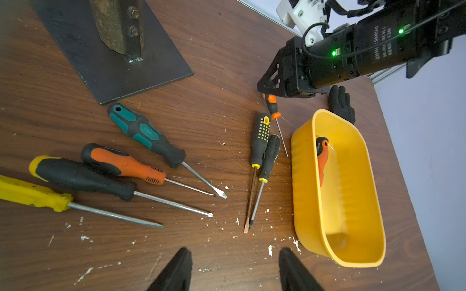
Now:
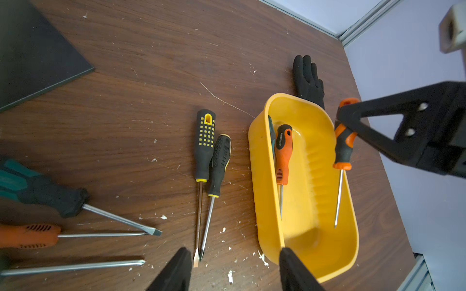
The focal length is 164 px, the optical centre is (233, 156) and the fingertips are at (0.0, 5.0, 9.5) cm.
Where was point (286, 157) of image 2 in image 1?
[321, 164]
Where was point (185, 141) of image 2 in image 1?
[244, 135]
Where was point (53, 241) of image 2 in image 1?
[162, 181]
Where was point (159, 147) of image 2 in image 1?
[228, 135]
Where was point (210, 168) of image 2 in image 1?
[263, 158]
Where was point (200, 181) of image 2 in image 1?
[255, 166]
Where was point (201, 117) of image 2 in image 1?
[261, 118]
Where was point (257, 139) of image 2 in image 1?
[302, 142]
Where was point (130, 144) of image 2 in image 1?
[210, 129]
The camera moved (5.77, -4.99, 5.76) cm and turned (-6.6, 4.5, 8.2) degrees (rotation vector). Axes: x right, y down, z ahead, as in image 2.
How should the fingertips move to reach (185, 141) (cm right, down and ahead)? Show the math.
Same point in image 1: (244, 135)
Lens distortion: small
Without the rotation = (244, 135) rotated by (6.6, -4.5, -8.2) degrees = (227, 115)
Parallax in x = 227 - 185 = 42 px
Pixels from centre = 227 - 233 = -6 px
Depth = (focal length · move right - pixels from centre · move ahead) / parallax = (164 · 5.77 - (-6) · 5.76) / 42 = (946.28 - (-34.56)) / 42 = 980.84 / 42 = 23.4 cm
Right of the camera = (x - centre x) · depth / focal length = (185 - 233) · 23.4 / 164 = -6.8 cm
Down from the camera = (y - centre y) · depth / focal length = (141 - 156) · 23.4 / 164 = -2.1 cm
From the fingertips = (right, down, depth) - fingertips = (-6.8, -2.1, 23.4) - (0.0, 5.0, 9.5) = (-6.8, -7.1, 13.9) cm
Between the fingers? no
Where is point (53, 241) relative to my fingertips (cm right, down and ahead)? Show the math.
Same point in image 1: (162, 181)
Lens distortion: small
Without the rotation = (162, 181) rotated by (6.6, -4.5, -8.2) degrees = (150, 174)
Parallax in x = 150 - 53 = 97 px
Pixels from centre = 150 - 233 = -83 px
Depth = (focal length · move right - pixels from centre · move ahead) / parallax = (164 · 5.77 - (-83) · 5.76) / 97 = (946.28 - (-478.08)) / 97 = 1424.36 / 97 = 14.7 cm
Right of the camera ≈ -16.3 cm
Down from the camera ≈ 7.0 cm
From the fingertips = (right, down, depth) - fingertips = (-16.3, 7.0, 14.7) - (0.0, 5.0, 9.5) = (-16.3, 2.0, 5.2) cm
Between the fingers? no
